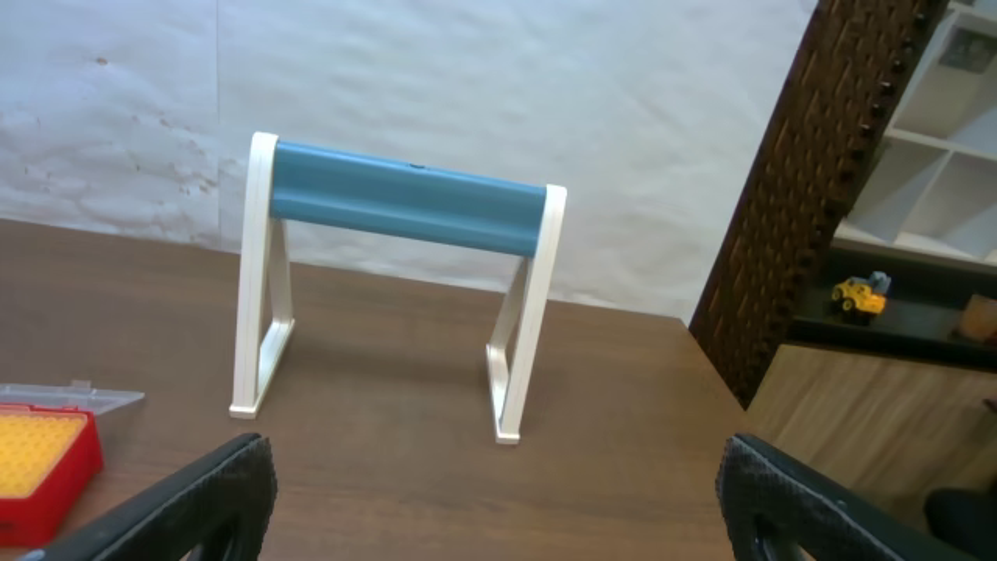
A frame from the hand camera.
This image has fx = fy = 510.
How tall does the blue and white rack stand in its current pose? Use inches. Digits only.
10.6
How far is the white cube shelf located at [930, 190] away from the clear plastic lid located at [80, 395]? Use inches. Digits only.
84.5
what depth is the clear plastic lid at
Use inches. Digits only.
19.9
